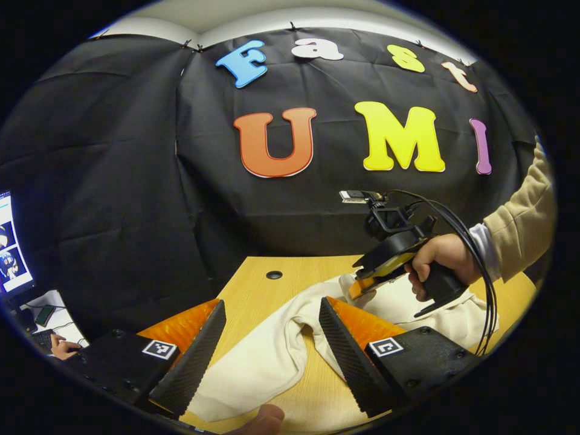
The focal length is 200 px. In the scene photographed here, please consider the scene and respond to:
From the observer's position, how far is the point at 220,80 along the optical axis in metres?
0.61

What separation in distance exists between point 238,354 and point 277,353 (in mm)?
70

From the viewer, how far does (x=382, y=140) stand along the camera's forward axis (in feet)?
1.81

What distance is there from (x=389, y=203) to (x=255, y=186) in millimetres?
477

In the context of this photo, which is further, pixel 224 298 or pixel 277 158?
pixel 277 158

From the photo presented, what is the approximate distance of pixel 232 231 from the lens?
2.454 feet

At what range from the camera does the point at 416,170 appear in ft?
1.82

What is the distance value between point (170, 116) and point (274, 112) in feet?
1.42

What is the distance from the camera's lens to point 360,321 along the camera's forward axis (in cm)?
9.9

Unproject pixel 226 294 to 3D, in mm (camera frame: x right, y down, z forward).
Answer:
(-168, 237, 465)

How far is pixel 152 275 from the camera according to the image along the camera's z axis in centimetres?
58.6

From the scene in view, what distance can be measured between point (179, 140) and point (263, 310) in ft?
2.45

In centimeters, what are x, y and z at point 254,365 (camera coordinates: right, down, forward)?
(-5.3, 27.8, 22.7)

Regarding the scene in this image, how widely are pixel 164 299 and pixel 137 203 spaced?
0.46 meters

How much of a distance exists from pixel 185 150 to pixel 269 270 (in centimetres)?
60.5

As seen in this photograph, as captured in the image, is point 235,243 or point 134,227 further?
point 235,243

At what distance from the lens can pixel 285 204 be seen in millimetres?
665

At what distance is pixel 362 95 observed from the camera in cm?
53.3

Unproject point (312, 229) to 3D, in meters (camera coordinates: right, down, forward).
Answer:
(0.077, 0.049, 0.668)

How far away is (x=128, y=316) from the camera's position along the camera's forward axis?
477mm
